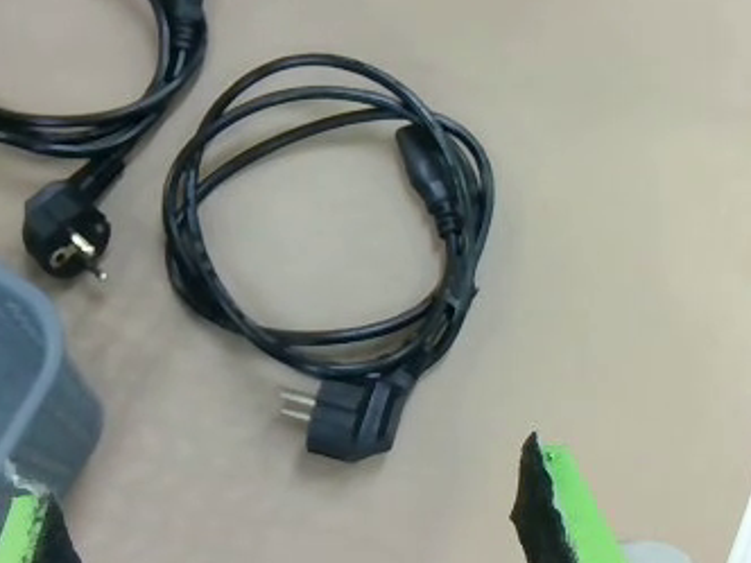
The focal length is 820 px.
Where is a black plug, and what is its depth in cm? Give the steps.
Position in the image: (349, 419)
Opposite edges: (346, 380), (357, 461)
Apparent span = sqrt((357 - 346)^2 + (461 - 380)^2) = 82 px
Actual span: about 3.4 cm
Depth = focal length * actual span / apparent span = 820 * 3.4 / 82 = 34.0 cm
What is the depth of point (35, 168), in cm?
39.9
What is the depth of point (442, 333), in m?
0.367
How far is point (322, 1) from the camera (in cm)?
43.7
